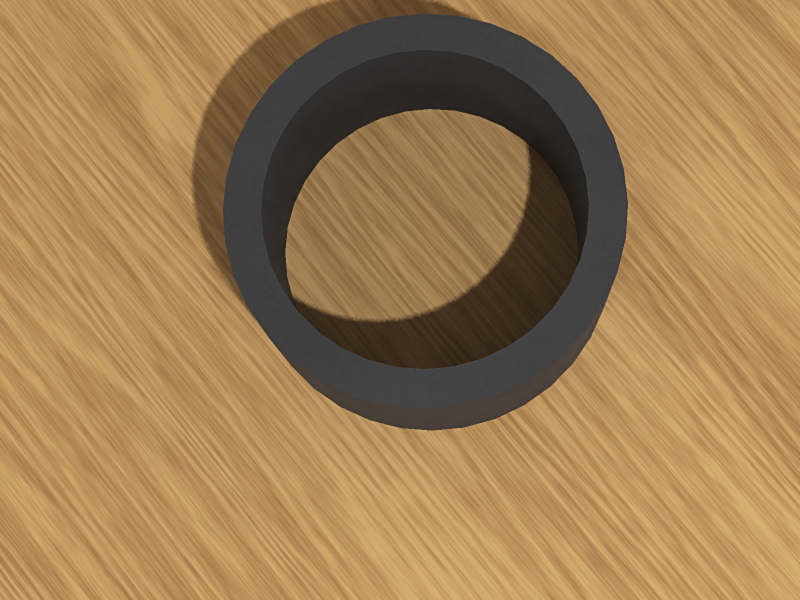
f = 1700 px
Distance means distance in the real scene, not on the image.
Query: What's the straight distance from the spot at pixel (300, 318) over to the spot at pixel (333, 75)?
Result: 2.3 inches
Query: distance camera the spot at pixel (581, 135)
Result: 15.5 inches
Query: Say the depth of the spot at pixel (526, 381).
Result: 15.2 inches
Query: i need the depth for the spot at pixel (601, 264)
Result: 15.3 inches
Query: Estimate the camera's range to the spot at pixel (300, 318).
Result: 15.4 inches
